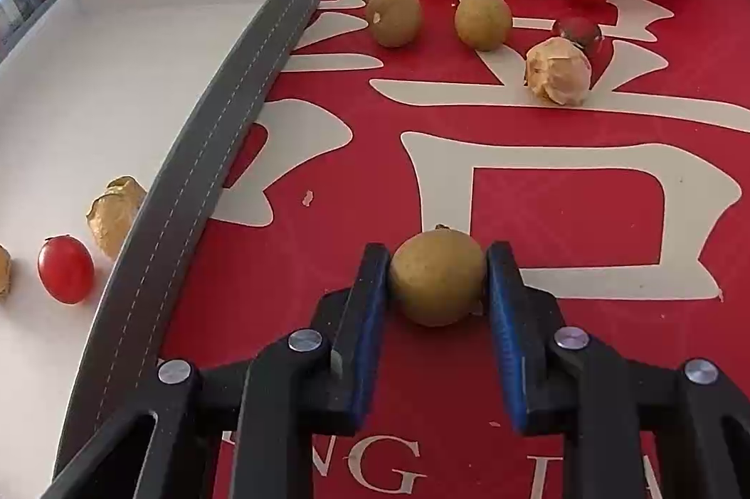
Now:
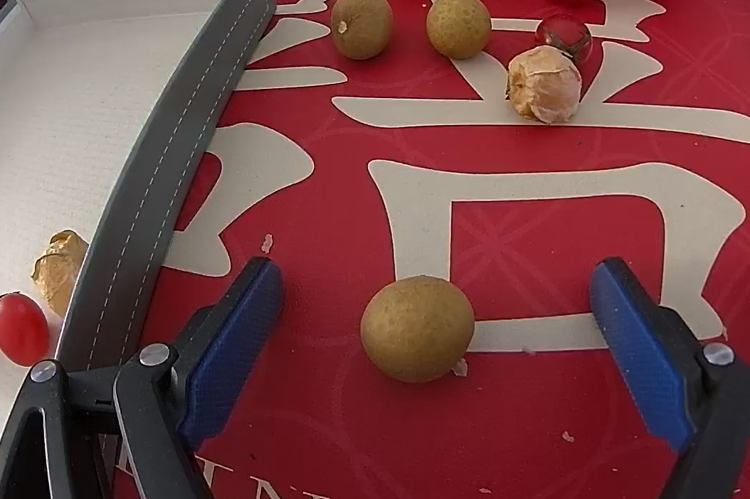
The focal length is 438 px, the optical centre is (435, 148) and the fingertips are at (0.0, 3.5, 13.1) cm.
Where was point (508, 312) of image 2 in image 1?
[521, 262]
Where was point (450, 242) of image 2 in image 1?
[471, 201]
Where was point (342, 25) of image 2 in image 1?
[377, 16]
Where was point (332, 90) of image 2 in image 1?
[369, 74]
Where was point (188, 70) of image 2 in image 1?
[240, 53]
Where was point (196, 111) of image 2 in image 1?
[247, 87]
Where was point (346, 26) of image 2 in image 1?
[380, 17]
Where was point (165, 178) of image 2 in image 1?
[217, 143]
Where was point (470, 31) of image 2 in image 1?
[493, 25]
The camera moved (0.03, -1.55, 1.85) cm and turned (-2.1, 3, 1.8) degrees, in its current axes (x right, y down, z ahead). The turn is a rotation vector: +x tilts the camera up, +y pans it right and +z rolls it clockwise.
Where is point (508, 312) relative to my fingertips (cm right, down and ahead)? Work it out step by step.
Match in image 1: (521, 262)
Lens distortion: too large to triangulate
Depth by eye ≈ 11.2 cm
Right of the camera ≈ 2.0 cm
Down from the camera ≈ 4.5 cm
From the fingertips = (right, down, depth) − fingertips = (2.0, 4.5, 11.2) − (0.0, 3.5, 13.1) = (2.0, 1.0, -1.9) cm
Between the fingers? yes
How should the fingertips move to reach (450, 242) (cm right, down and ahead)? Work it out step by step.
Match in image 1: (471, 201)
Lens distortion: small
Corrected for the turn = (471, 201) rotated by (2.1, -3, -1.8) degrees = (449, 184)
Parallax in y = 184 − 242 = -58 px
Pixels from centre = 184 − 148 = 36 px
Depth = (focal length × move down − pixels from centre × move ahead) ÷ parallax = (438 × (-1.55) − 36 × 1.85) ÷ (-58) = (-678.9 − 66.6) ÷ (-58) = -745.5 ÷ (-58) = 12.9 cm
Right of the camera = (x − centre x) × depth ÷ focal length = (450 − 435) × 12.9 ÷ 438 = 0.4 cm
Down from the camera = (y − centre y) × depth ÷ focal length = (242 − 148) × 12.9 ÷ 438 = 2.8 cm
From the fingertips = (right, down, depth) − fingertips = (0.4, 2.8, 12.9) − (0.0, 3.5, 13.1) = (0.4, -0.7, -0.2) cm
Between the fingers? yes
